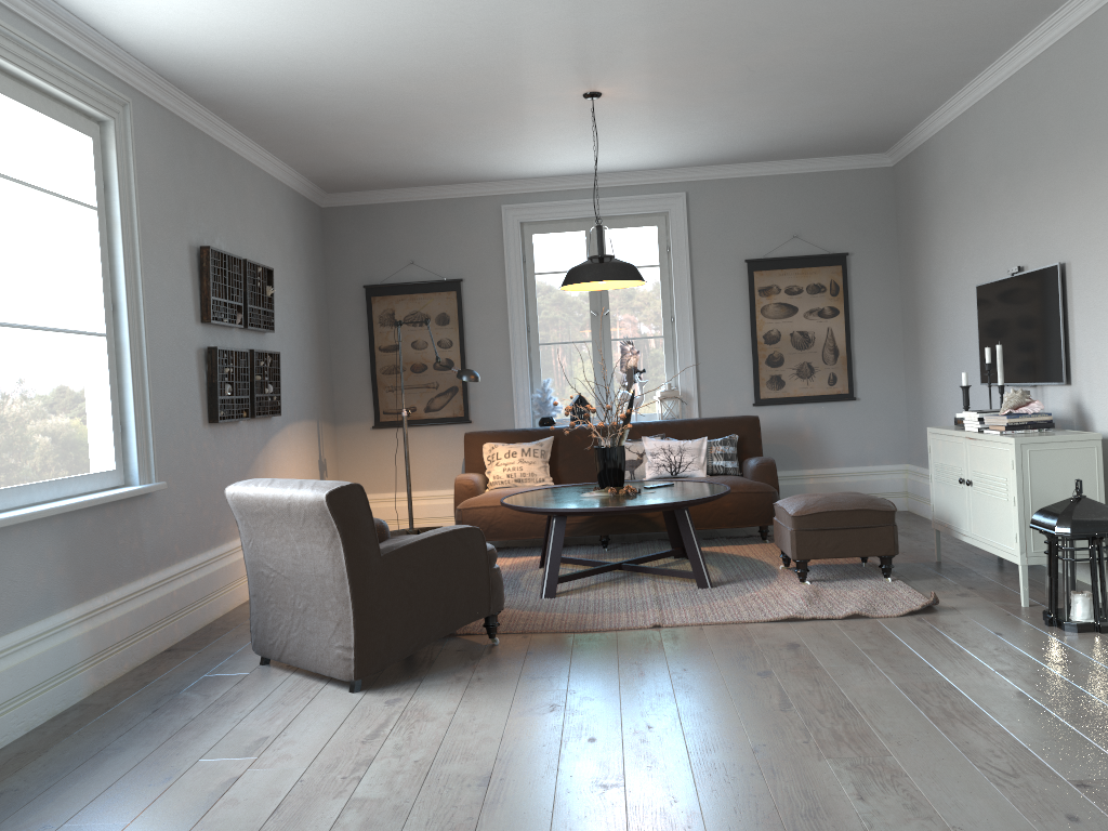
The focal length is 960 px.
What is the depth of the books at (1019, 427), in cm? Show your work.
Edge pixels: (985, 429), (1054, 425)
Real size ~ 33.2 cm
Apparent size = sqrt((1054 - 985)**2 + (429 - 425)**2) = 69 px
Depth = focal length * real size / apparent size = 960 * 33.2 / 69 = 461.9 cm
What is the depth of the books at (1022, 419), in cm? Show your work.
Edge pixels: (984, 419), (1052, 419)
Real size ~ 33.0 cm
Apparent size = 1052 - 984 = 68 px
Depth = focal length * real size / apparent size = 960 * 33.0 / 68 = 465.9 cm
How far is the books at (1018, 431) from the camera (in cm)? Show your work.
Edge pixels: (983, 431), (1053, 432)
Real size ~ 33.6 cm
Apparent size = sqrt((1053 - 983)**2 + (432 - 431)**2) = 70 px
Depth = focal length * real size / apparent size = 960 * 33.6 / 70 = 460.8 cm
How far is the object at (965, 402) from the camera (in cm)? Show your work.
Edge pixels: (966, 373), (958, 425)
Real size ~ 27.7 cm
Apparent size = sqrt((966 - 958)**2 + (425 - 373)**2) = 53 px
Depth = focal length * real size / apparent size = 960 * 27.7 / 53 = 501.7 cm
